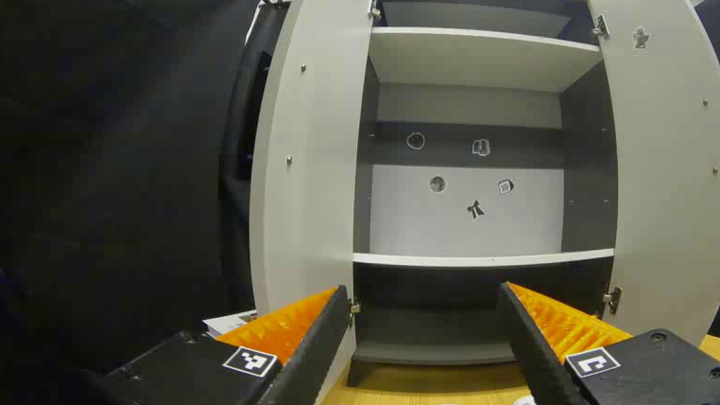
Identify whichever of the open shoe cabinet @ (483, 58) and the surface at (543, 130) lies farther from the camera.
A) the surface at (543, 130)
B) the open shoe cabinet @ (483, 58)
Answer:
A) the surface at (543, 130)
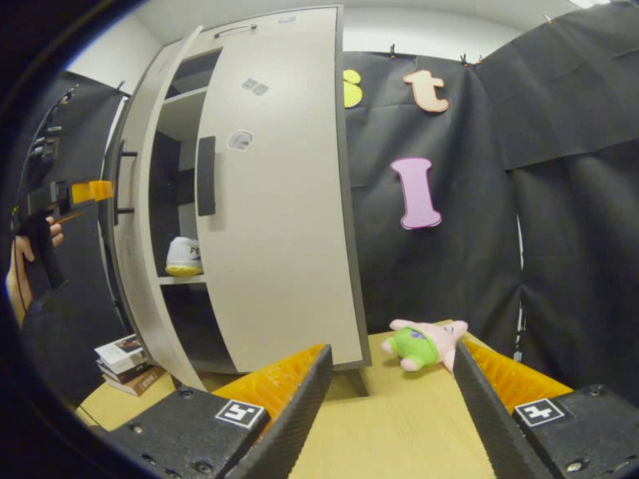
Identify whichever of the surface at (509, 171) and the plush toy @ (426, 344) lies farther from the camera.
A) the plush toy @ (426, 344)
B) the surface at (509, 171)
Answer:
B) the surface at (509, 171)
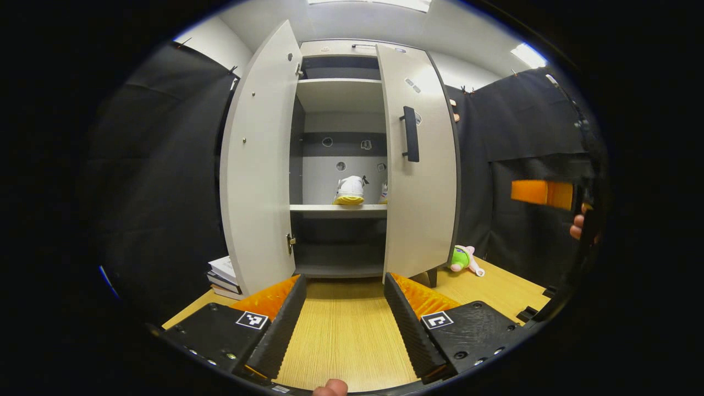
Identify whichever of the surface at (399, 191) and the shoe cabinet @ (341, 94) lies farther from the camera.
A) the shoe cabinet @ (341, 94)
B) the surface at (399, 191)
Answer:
A) the shoe cabinet @ (341, 94)
